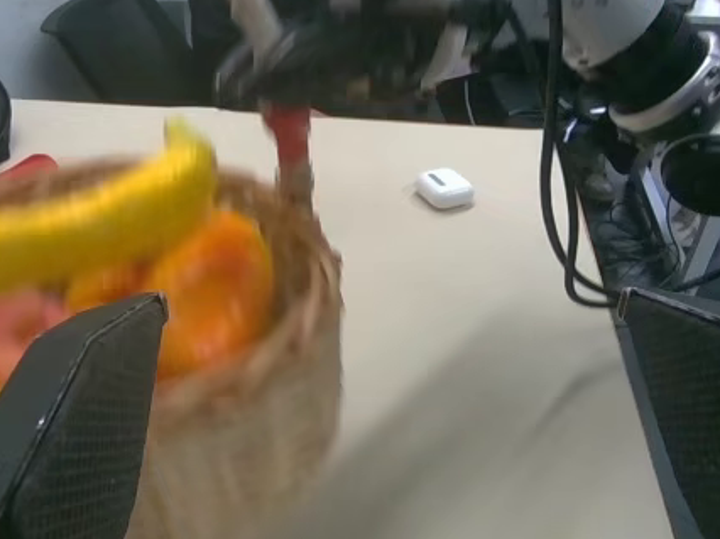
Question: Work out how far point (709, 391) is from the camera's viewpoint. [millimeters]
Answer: 83 mm

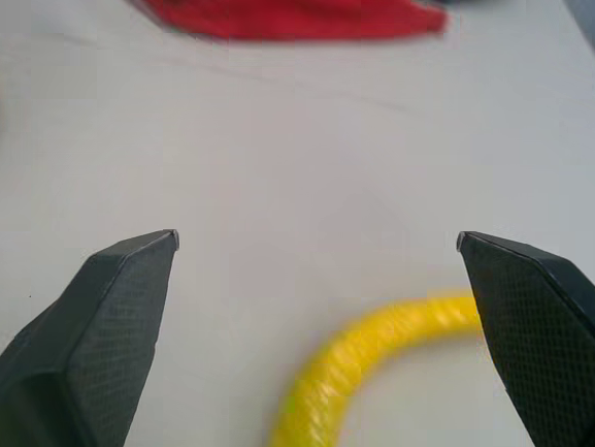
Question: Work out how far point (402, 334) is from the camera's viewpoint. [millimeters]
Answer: 169 mm

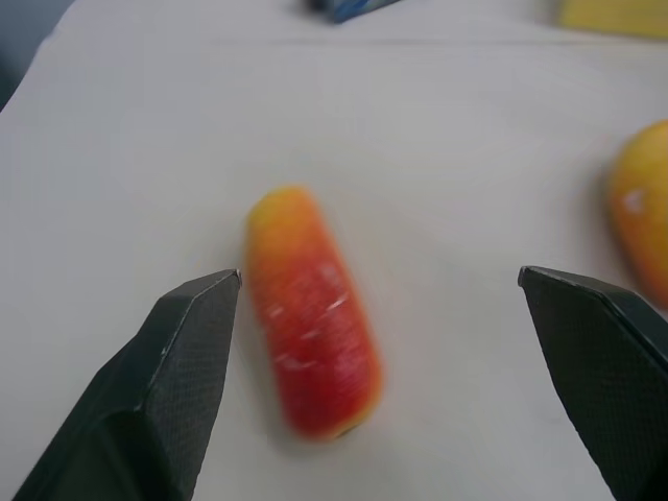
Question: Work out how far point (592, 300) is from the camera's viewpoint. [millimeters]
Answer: 74 mm

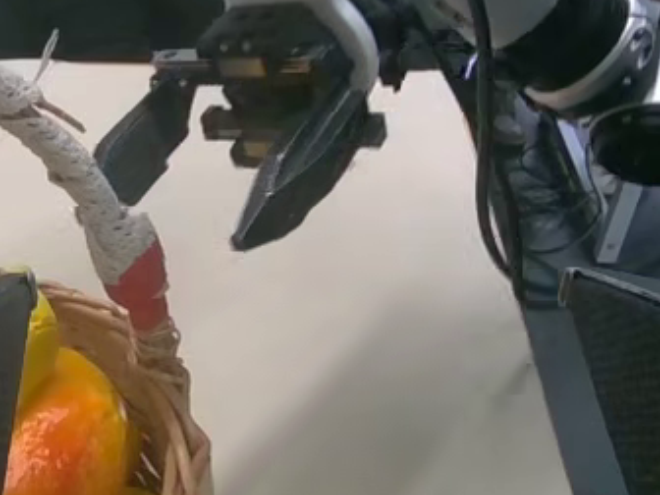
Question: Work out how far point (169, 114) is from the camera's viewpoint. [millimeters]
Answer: 315 mm

